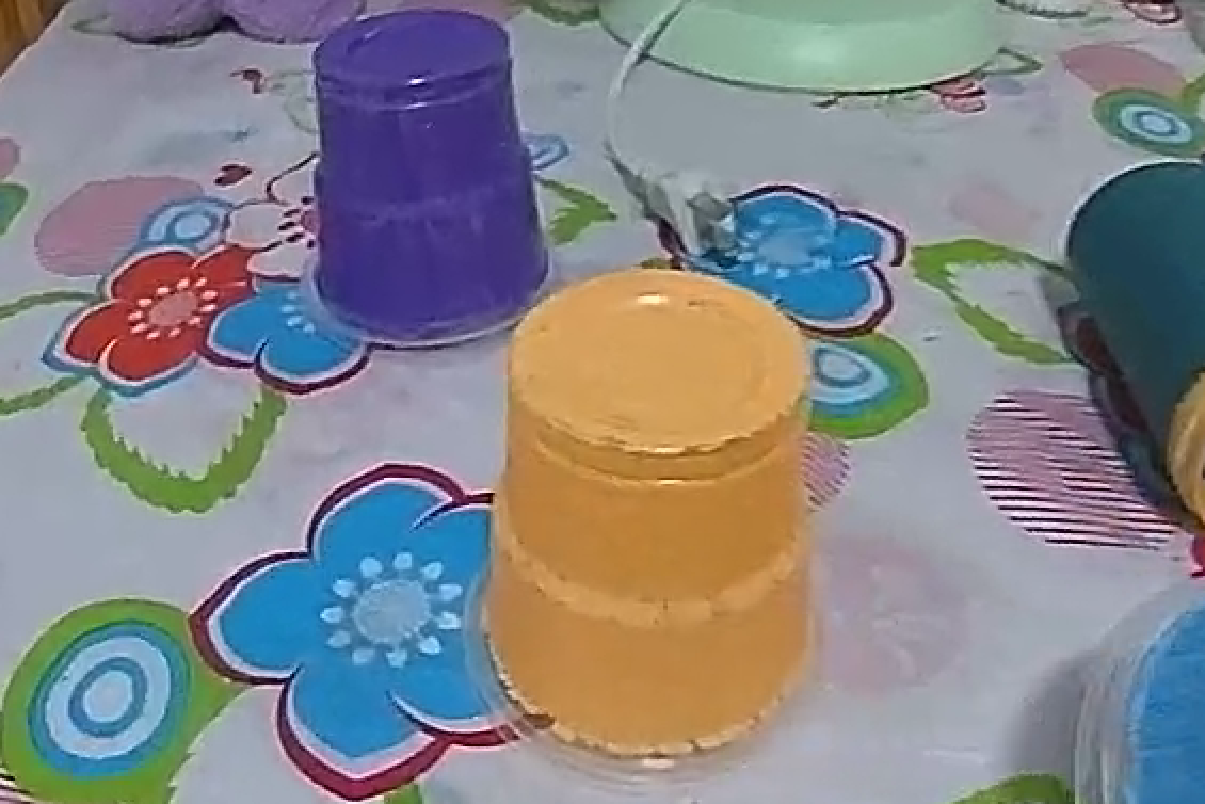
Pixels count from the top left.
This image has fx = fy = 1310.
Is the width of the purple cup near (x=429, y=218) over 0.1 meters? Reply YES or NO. NO
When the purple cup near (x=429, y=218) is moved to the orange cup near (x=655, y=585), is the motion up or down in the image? down
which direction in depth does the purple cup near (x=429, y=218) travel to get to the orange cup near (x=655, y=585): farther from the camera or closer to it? closer
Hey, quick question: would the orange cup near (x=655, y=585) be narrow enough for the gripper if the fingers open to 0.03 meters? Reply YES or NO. NO
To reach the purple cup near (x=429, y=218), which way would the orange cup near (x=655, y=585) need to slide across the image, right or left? left
